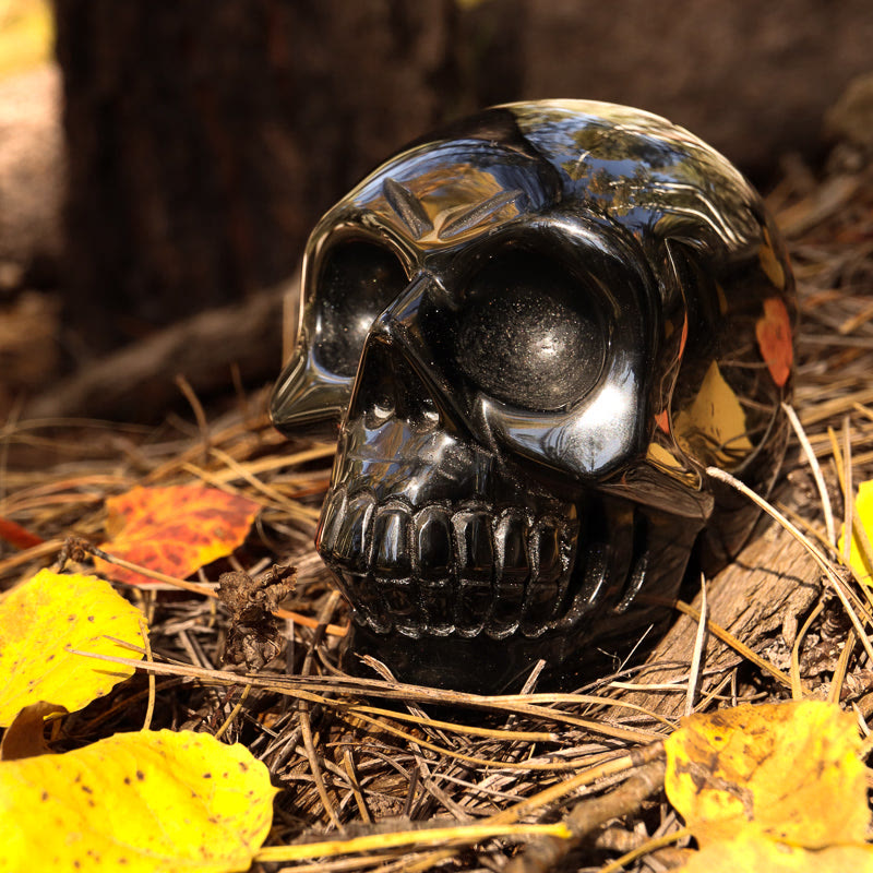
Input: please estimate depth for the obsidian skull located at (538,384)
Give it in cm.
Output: 28.8 centimeters
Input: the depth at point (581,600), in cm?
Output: 28.9 centimeters
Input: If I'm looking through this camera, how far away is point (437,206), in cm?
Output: 28.5 centimeters
